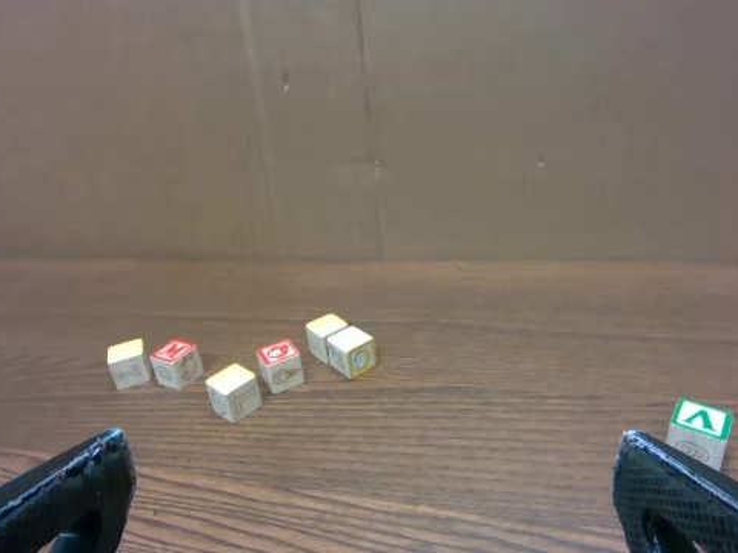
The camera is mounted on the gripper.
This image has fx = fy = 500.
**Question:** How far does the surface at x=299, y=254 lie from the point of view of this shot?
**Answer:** Around 69.4 cm.

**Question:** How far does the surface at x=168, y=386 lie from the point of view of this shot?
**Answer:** Around 45.0 cm.

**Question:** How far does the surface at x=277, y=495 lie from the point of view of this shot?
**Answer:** Around 32.7 cm.

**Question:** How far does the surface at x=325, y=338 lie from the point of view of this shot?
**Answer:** Around 44.4 cm.

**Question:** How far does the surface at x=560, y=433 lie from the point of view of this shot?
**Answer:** Around 34.9 cm.

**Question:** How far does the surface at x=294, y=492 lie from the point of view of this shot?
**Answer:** Around 32.8 cm.

